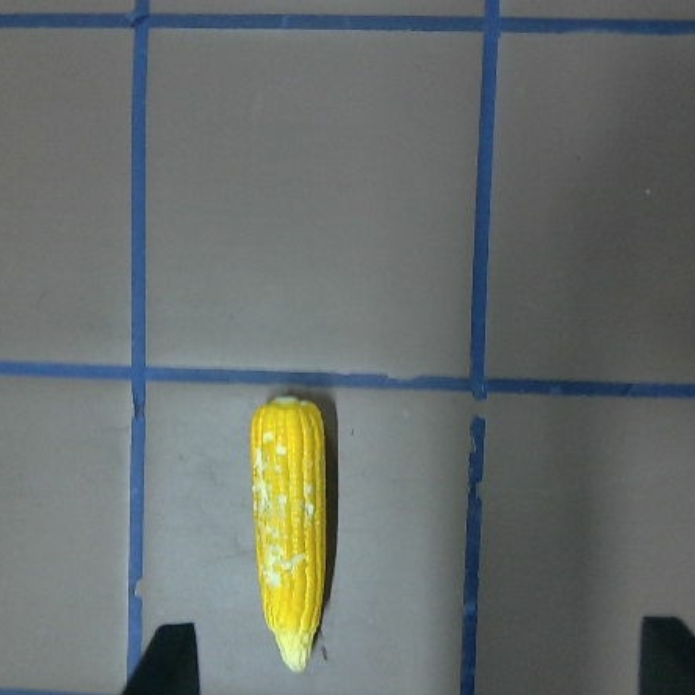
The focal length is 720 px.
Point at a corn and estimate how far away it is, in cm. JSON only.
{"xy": [287, 426], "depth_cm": 47.0}
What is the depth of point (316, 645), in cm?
51.6
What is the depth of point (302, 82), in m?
0.495
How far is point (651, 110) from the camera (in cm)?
48.3
